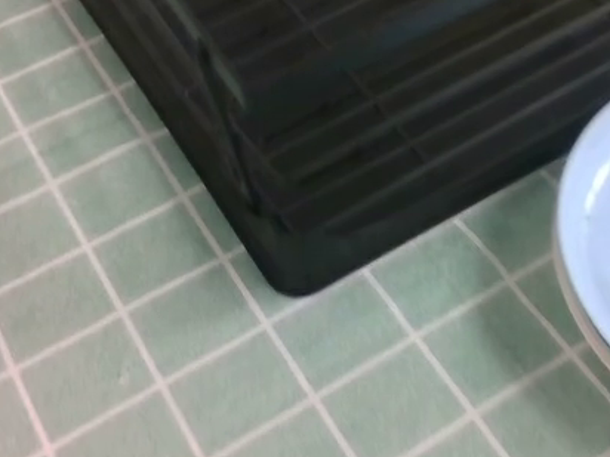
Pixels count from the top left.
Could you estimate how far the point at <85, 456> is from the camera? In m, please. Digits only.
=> 0.364
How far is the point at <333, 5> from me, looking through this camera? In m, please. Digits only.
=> 0.484
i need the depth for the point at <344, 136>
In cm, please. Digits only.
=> 42.8
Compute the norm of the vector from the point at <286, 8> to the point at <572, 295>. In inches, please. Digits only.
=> 9.3
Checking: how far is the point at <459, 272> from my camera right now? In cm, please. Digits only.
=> 38.6
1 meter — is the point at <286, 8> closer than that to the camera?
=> yes
